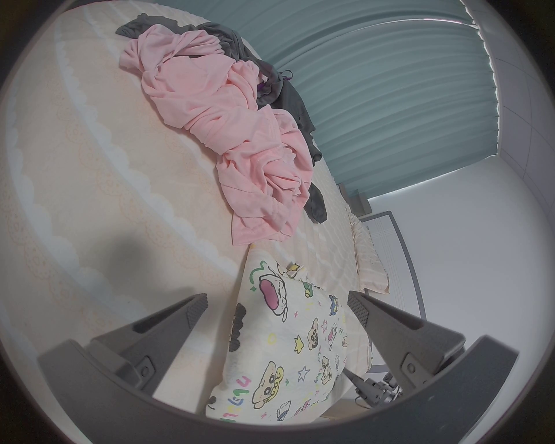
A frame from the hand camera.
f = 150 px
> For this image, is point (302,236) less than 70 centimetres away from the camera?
Yes
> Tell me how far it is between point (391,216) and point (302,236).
Approx. 159.1 centimetres
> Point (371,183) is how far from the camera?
Approx. 160.6 centimetres
